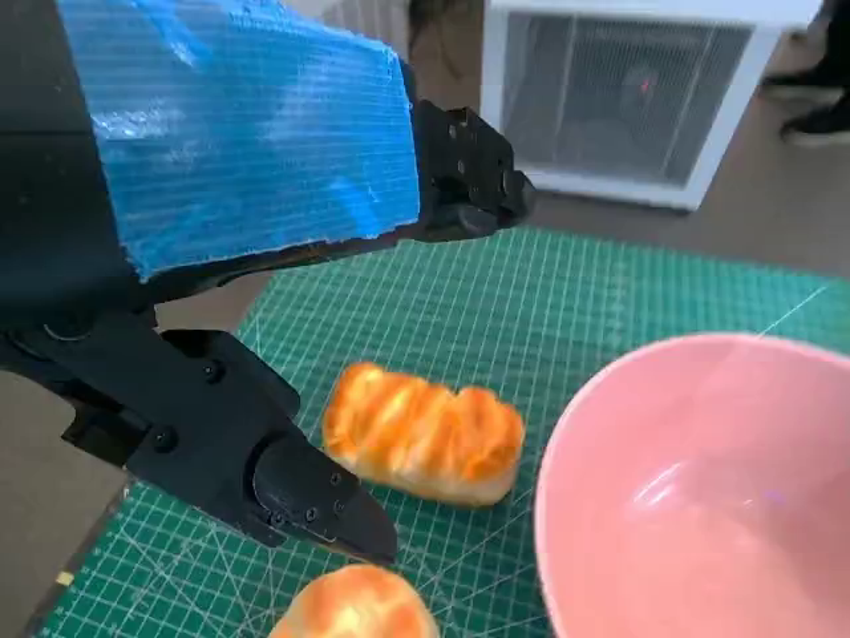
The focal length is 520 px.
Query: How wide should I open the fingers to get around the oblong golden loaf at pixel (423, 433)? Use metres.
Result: 0.060 m
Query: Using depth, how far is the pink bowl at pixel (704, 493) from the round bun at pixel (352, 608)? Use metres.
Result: 0.189 m
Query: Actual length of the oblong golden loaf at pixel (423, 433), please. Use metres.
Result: 0.108 m
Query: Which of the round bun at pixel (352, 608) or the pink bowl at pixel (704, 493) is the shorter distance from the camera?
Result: the round bun
